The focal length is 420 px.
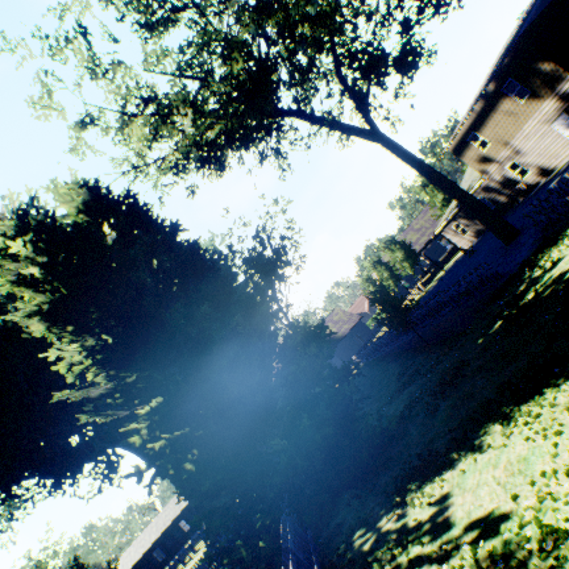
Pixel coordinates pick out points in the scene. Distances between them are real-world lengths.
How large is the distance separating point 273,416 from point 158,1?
1991 cm

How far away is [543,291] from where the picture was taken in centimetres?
1176

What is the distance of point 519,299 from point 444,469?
23.1 feet

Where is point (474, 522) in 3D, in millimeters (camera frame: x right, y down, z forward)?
(2800, 3520, 5934)

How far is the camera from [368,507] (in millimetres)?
10024

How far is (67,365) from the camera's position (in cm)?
1292

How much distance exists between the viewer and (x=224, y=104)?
23.0 meters

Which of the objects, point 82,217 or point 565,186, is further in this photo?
point 82,217

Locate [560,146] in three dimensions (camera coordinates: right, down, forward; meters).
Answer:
(17.56, -8.55, 28.71)

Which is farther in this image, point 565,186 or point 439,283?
point 439,283

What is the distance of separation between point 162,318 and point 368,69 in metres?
18.3

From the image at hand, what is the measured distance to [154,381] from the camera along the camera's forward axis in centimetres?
1283

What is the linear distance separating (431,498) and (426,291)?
39.5 meters

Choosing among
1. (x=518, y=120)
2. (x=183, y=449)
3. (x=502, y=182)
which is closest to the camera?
(x=183, y=449)

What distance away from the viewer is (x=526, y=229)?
71.1ft

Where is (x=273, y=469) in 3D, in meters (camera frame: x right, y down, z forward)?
(-0.38, 6.23, 13.47)

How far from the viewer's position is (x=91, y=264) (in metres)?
14.9

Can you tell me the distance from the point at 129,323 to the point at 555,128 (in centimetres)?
2851

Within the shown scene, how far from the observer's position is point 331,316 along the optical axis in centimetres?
7273

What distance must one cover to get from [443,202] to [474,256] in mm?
22459

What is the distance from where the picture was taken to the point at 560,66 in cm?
2554

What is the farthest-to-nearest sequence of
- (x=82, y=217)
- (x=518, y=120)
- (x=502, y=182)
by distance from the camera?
(x=502, y=182) > (x=518, y=120) > (x=82, y=217)

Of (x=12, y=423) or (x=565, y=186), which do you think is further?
(x=12, y=423)
